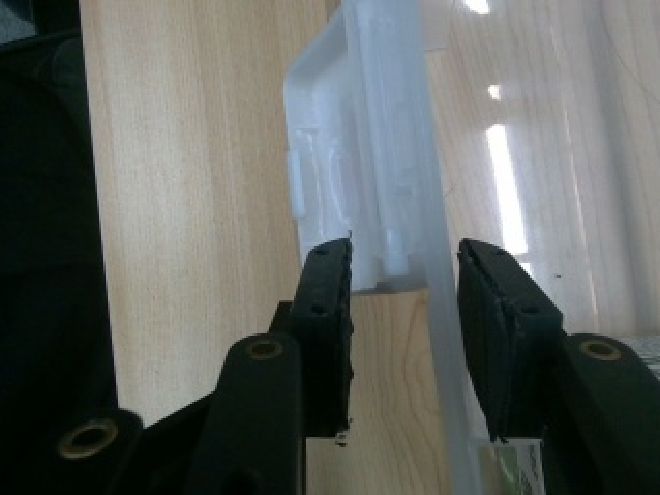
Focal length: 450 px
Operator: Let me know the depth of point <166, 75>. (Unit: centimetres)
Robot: roughly 20.2 centimetres
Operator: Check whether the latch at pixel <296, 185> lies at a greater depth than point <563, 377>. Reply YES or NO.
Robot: YES
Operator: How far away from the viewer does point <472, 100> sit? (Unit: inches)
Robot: roughly 7.0 inches
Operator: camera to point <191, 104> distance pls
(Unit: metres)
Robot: roughly 0.199 metres
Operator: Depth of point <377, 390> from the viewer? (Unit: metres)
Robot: roughly 0.177 metres
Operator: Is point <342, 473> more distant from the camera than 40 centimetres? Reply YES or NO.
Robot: NO
